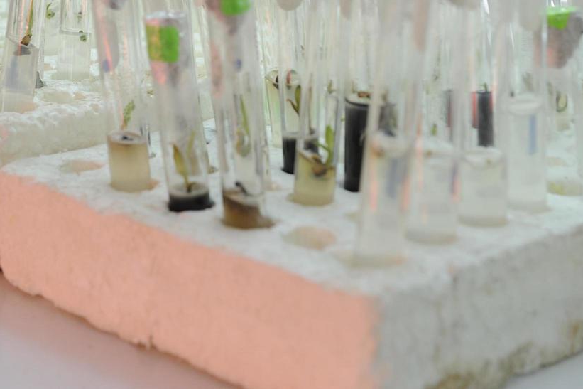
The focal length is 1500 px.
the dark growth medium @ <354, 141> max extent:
5 centimetres
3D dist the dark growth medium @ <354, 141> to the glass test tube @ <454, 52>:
7 centimetres
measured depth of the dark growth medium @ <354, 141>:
72 centimetres
